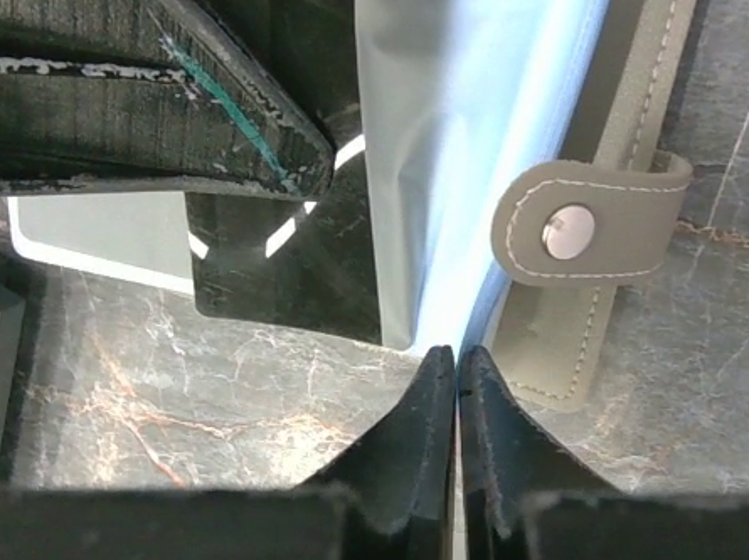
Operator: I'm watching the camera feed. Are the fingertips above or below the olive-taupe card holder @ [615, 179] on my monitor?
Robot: Below
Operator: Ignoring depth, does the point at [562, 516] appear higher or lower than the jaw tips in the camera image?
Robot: Lower
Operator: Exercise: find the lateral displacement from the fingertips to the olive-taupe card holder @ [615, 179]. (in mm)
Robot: 26 millimetres right
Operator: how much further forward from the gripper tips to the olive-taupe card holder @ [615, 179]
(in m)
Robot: Roughly 0.008 metres
